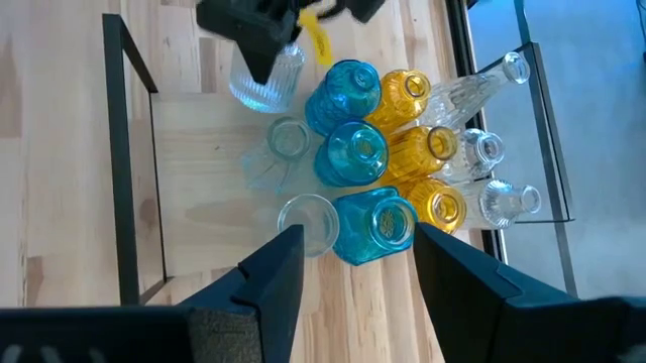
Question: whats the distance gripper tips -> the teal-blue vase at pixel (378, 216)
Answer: 17.3 cm

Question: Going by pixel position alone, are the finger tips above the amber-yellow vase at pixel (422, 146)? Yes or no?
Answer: no

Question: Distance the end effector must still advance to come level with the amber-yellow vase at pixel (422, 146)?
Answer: 23.1 cm

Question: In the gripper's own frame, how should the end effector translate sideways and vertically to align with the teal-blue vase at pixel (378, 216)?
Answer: right 3.1 cm, then down 7.0 cm

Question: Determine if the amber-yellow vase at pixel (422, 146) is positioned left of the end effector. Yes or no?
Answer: no

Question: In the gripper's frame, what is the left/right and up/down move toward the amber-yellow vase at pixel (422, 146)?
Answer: right 8.4 cm, then down 2.9 cm

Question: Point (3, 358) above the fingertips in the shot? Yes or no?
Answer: no

